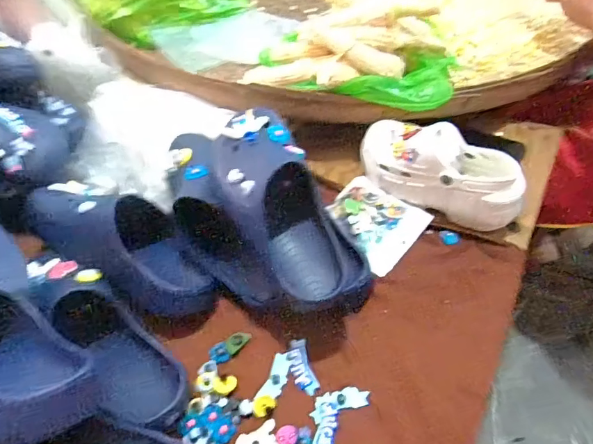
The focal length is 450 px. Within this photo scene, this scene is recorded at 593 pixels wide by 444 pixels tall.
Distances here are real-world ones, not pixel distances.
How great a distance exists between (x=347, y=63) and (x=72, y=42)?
450mm

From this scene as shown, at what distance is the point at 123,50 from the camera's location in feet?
2.639

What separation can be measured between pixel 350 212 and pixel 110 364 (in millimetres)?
350

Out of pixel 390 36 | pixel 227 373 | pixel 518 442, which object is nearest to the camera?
pixel 227 373

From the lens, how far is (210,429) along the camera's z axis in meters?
0.500

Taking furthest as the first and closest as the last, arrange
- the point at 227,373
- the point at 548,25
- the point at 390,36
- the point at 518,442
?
the point at 518,442, the point at 548,25, the point at 390,36, the point at 227,373

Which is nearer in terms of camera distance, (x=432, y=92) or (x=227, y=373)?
(x=227, y=373)

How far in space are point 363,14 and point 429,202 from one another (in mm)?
307

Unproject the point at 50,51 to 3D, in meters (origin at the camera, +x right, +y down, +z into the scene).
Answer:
(-0.384, -0.271, 0.773)

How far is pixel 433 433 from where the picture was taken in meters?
0.461

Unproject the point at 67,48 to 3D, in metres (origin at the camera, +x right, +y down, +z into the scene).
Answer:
(-0.363, -0.280, 0.783)

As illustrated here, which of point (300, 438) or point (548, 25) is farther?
point (548, 25)

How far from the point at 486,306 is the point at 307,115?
15.96 inches

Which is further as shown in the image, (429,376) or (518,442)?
(518,442)

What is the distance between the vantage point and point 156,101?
758 millimetres

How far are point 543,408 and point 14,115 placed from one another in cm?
121.2

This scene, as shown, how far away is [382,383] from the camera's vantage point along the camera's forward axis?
0.507m

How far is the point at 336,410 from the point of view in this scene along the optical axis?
0.490 meters

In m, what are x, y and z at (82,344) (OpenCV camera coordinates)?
(-0.213, 0.124, 0.489)

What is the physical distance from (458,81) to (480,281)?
39.2 centimetres

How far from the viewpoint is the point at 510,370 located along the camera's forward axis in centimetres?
109.1

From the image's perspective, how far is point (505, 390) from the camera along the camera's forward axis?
3.598ft

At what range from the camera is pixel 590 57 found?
0.701m
